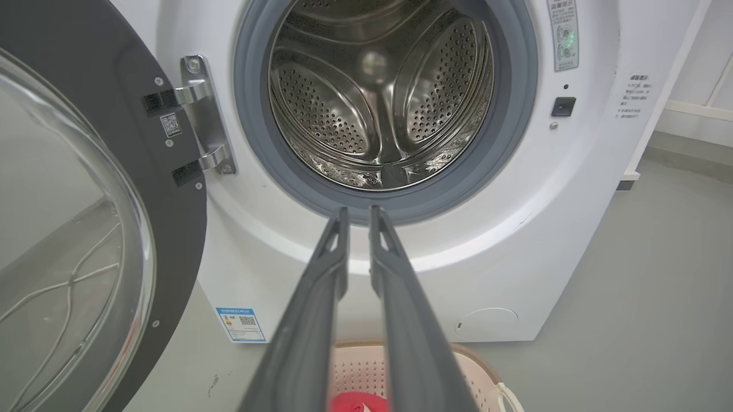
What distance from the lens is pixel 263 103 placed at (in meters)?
0.34

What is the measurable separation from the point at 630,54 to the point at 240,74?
16.15 inches

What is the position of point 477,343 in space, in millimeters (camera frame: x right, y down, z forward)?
(235, 303, 575)

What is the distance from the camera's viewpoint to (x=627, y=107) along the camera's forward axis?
29.9 cm

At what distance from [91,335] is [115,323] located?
0.04m

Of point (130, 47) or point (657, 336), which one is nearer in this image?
point (130, 47)

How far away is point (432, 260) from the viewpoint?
17.37 inches

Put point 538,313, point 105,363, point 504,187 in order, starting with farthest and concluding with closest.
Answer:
point 538,313 > point 504,187 > point 105,363

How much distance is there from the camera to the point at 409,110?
71.7 cm

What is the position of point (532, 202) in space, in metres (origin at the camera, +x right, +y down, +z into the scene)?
(0.231, 0.007, 0.380)

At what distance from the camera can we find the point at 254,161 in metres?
0.37

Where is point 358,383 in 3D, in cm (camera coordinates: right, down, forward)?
(-0.9, 31.6, 47.2)

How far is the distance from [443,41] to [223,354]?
835mm

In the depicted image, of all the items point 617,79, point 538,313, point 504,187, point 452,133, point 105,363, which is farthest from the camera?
point 452,133

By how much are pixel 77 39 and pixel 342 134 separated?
0.58 m

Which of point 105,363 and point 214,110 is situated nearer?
point 105,363

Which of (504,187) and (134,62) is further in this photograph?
(504,187)

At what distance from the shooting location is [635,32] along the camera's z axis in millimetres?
260

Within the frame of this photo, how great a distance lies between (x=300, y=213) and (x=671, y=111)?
1.87m

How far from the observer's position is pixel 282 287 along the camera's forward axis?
46.7 centimetres

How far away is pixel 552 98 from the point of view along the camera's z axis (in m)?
0.32

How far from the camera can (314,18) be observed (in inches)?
23.83

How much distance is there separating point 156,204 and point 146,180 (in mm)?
27
